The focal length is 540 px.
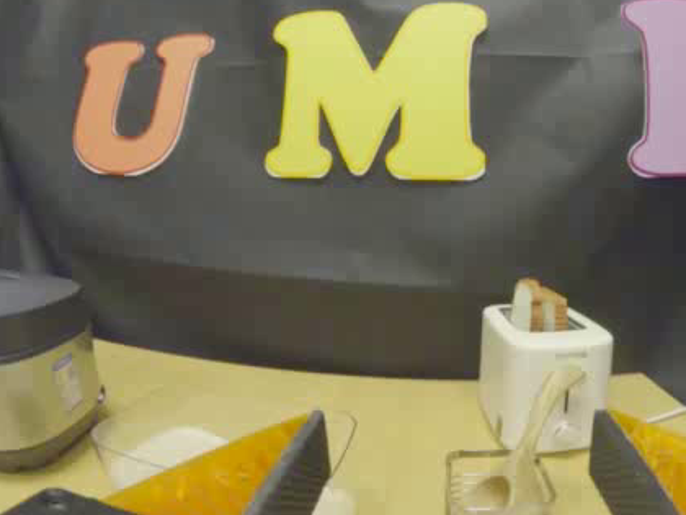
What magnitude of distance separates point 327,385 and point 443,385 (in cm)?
17.7

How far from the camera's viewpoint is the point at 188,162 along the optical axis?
897 mm

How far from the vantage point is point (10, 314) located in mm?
422

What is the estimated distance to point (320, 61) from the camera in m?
0.814

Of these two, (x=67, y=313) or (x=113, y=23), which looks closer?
(x=67, y=313)

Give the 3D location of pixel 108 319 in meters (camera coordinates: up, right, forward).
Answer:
(-0.141, -0.468, 0.981)

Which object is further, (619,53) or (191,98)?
(191,98)

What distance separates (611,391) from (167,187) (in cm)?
81.7

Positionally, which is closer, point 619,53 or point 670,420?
point 670,420

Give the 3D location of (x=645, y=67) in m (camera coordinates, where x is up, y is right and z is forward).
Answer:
(0.304, 0.415, 0.621)

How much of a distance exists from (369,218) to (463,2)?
16.21 inches

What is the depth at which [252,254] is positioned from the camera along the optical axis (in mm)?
862

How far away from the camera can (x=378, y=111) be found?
2.574 feet

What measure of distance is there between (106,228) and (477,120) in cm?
69.8

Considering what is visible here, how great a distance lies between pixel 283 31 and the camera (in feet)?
2.745

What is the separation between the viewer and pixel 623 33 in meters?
0.636

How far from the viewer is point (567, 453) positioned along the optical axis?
1.732ft

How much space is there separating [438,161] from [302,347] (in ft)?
1.312

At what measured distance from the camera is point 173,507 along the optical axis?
10.1 centimetres

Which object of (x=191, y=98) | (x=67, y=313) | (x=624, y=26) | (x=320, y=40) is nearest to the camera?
(x=67, y=313)

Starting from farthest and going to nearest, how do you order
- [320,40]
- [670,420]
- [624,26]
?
[320,40]
[624,26]
[670,420]

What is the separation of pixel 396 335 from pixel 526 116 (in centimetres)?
42.1

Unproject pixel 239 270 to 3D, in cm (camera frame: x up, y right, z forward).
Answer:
(-2.4, -17.1, 87.1)
